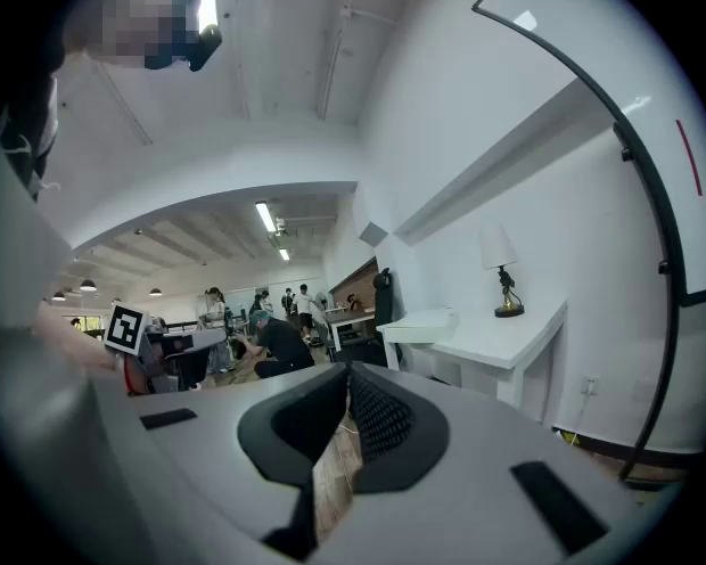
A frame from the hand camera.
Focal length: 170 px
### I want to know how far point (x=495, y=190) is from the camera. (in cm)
70.1 cm

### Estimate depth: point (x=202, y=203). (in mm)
1412 mm

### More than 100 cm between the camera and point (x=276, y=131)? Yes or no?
yes

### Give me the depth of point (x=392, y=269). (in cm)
161.4 cm

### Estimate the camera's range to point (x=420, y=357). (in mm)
1499 mm

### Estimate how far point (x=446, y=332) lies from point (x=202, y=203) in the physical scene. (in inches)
93.8 in

